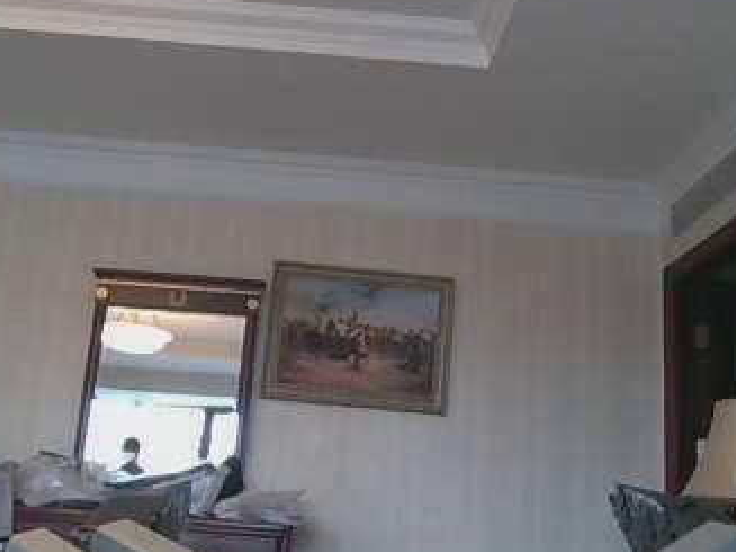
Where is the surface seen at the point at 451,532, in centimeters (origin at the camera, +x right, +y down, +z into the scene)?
(35.2, 108.6, 369.3)

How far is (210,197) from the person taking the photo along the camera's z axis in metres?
4.024

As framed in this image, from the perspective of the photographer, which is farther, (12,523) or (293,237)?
(293,237)

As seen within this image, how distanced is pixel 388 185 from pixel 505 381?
1.040 meters

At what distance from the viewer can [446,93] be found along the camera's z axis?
3.388 meters

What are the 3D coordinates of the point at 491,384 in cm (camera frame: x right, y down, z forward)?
(54.5, 47.9, 387.4)

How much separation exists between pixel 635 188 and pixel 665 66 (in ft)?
3.623

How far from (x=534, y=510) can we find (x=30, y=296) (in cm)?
238.1

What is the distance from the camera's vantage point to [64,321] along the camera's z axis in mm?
3837

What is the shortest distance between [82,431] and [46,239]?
891 mm

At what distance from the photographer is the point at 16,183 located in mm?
3991

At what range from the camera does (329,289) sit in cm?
394.0

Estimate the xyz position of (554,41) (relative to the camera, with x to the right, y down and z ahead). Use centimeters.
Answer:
(63.0, -78.7, 299.1)

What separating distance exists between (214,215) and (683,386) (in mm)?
2193

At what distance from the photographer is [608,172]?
13.165 ft

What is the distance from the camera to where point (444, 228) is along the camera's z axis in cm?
405.0

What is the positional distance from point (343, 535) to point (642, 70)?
2.172 m

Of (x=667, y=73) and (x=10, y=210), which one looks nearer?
(x=667, y=73)

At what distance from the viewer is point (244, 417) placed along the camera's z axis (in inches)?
147.40

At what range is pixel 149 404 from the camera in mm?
3723

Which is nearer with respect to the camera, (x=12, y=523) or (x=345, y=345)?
(x=12, y=523)
